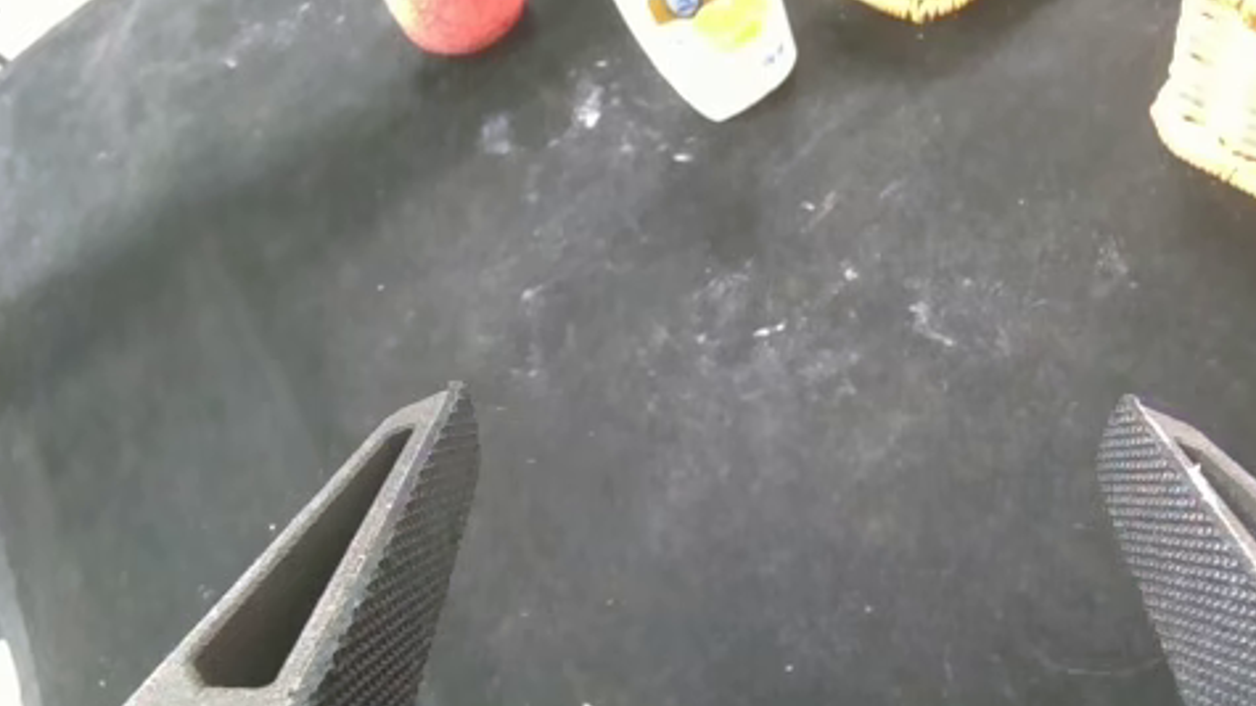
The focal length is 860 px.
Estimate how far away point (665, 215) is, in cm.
35.2
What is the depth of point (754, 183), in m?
0.345
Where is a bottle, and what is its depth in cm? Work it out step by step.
Pixel: (709, 22)
Edge pixels: (643, 50), (794, 50)
Size in pixels = 794 - 643 = 151 px
Real size ≈ 6.2 cm
Depth = focal length × real size / size in pixels = 860 × 6.2 / 151 = 35.3 cm
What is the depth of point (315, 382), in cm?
37.5
